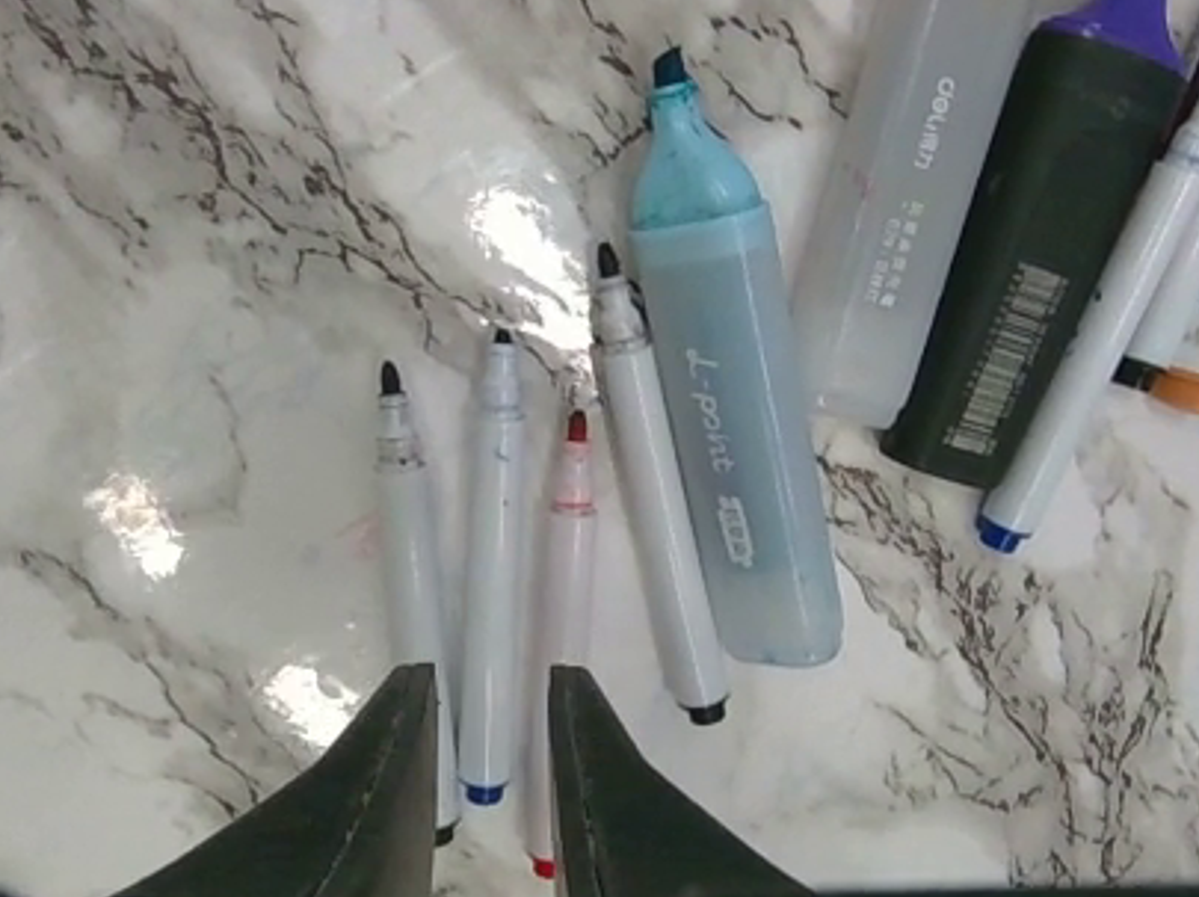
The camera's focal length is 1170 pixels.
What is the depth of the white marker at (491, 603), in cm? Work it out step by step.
True size ≈ 8.4 cm
Opposite edges: (486, 804), (498, 330)
Size in the image = √((498 - 486)² + (804 - 330)²) = 474 px
Depth = focal length · true size / size in the image = 1170 · 8.4 / 474 = 20.7 cm
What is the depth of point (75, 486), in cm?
19.0
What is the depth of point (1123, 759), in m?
0.243
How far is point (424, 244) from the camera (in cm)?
18.8
